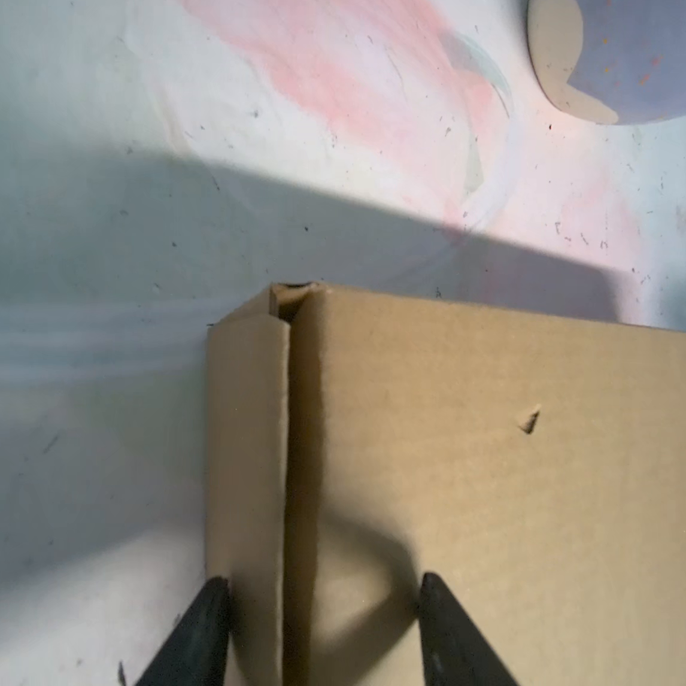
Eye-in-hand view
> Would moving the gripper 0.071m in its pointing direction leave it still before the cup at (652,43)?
Yes
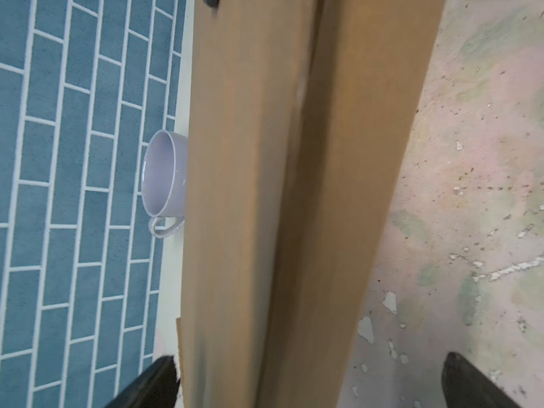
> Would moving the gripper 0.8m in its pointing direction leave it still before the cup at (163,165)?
No
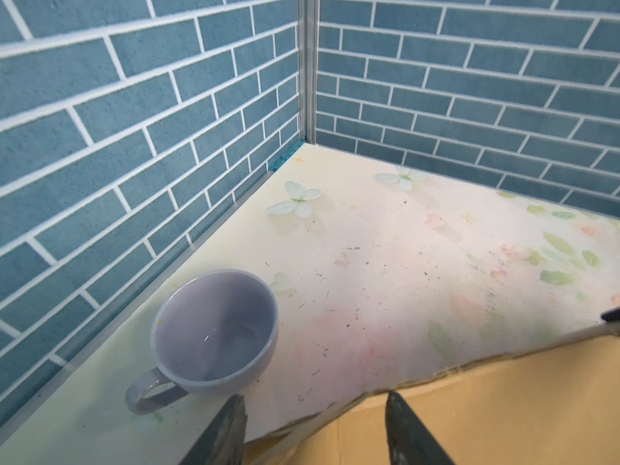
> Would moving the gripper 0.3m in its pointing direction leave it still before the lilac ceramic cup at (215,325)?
No
